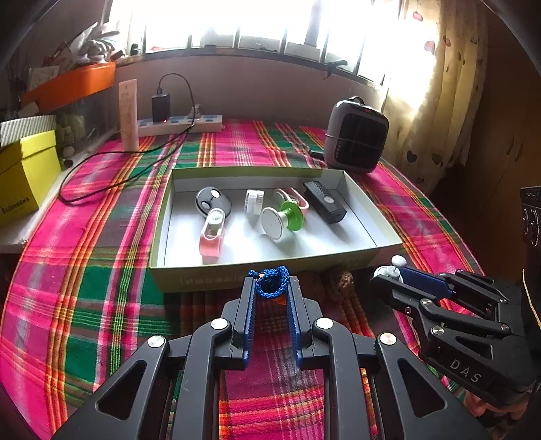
Along the camera's viewing axis, the point at <179, 336> is 13cm out.
Along the camera's viewing axis, the green-and-white spool at pixel <282, 216> is 20cm out.
Along the camera's viewing axis, the shallow open box at pixel <248, 245> is 20cm out.
Along the camera's viewing axis, the small grey heater at pixel <357, 137> is 32cm out.
Along the camera's viewing axis, the white tape roll at pixel <254, 201> is 22cm out.
Along the camera's viewing axis, the point at <434, 247> is 26cm out.
